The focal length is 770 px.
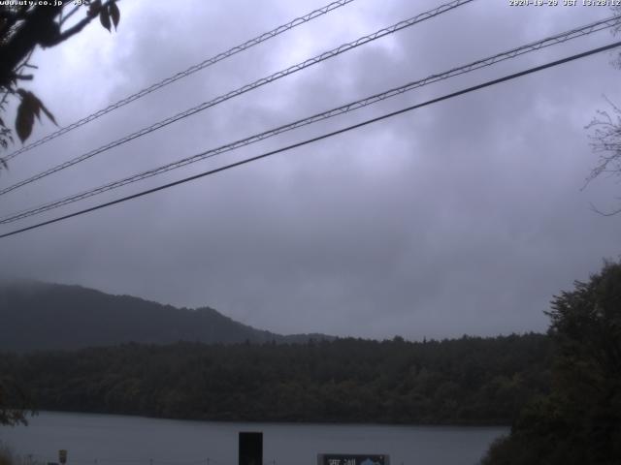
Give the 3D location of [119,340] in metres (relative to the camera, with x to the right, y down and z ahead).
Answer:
(-19.49, 11.06, 78.50)

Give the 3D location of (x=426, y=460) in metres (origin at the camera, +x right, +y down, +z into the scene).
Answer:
(5.31, 10.47, 35.19)

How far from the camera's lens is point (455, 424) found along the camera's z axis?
159ft

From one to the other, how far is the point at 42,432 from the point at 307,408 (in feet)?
59.3

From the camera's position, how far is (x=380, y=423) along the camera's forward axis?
52.0 metres

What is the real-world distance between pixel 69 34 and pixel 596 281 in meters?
23.9

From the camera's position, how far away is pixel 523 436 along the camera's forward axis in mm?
26922

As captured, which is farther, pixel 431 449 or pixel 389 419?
pixel 389 419

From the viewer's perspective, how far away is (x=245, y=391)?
56.2 meters

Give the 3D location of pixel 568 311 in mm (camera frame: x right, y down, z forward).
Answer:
(8232, 2527, 24547)

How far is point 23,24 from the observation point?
10.7ft

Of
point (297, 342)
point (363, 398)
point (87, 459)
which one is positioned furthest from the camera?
point (297, 342)

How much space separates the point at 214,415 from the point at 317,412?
25.0 ft

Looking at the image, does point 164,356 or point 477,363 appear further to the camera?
point 164,356

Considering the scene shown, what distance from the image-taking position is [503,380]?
43.8m

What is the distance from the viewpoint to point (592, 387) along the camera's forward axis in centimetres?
2191

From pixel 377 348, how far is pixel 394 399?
10652 millimetres

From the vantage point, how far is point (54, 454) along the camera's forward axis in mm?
37812

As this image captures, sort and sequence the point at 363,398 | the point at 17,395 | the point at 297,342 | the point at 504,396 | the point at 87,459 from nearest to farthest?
the point at 17,395 → the point at 87,459 → the point at 504,396 → the point at 363,398 → the point at 297,342

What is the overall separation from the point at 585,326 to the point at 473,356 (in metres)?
26.7

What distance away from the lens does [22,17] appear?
347 centimetres

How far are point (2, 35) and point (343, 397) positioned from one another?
53.6 meters
